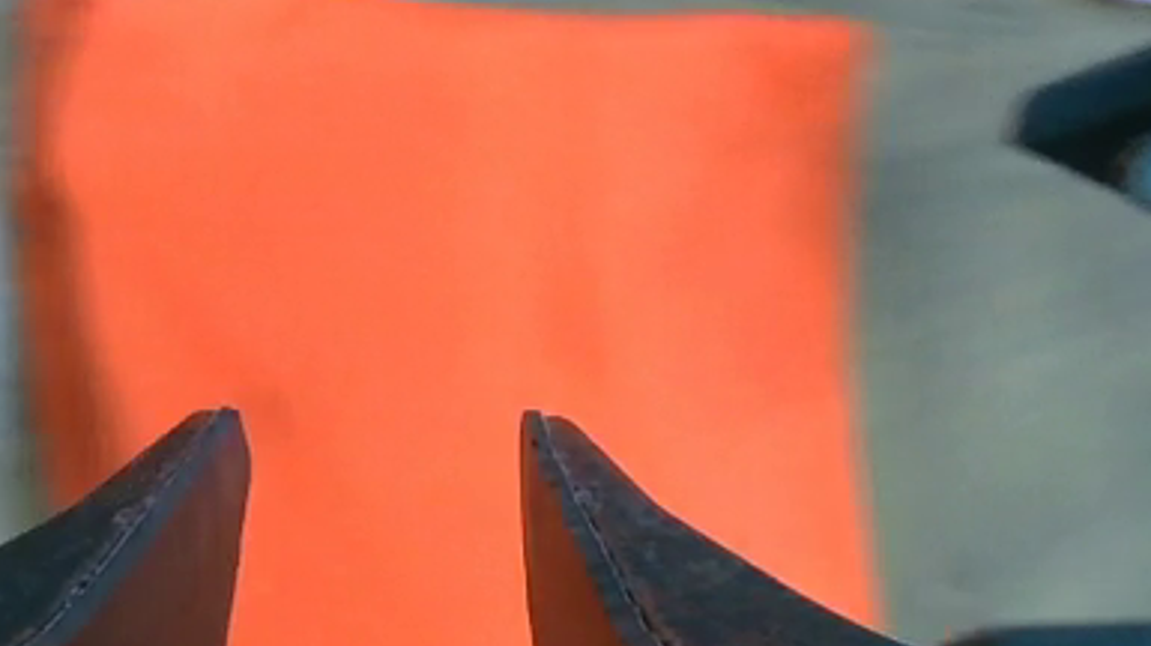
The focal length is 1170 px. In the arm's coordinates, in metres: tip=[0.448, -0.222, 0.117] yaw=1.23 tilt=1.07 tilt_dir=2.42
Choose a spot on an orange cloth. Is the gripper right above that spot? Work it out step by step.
Orange cloth: at (375, 222)
Spot straight below the gripper: (110, 417)
Offset right in the picture ≈ 0.059 m
Offset up in the picture ≈ 0.042 m
Picture right, in the arm's axes = (cos(yaw), sin(yaw)) = (cos(1.23), sin(1.23)) = (0.334, 0.942)
Picture up, in the arm's axes = (-sin(yaw), cos(yaw)) = (-0.942, 0.334)
Move = offset right × picture right + offset up × picture up = 0.059 × (0.334, 0.942) + 0.042 × (-0.942, 0.334) = (-0.020, 0.070) m
Target = tip + move = (0.448, -0.222) + (-0.020, 0.070) = (0.428, -0.152) m
Length of the move = √((-0.020)² + 0.070²) = 0.073 m
Lined up (within 0.02 m)? 0.073 ≥ 0.02, so no
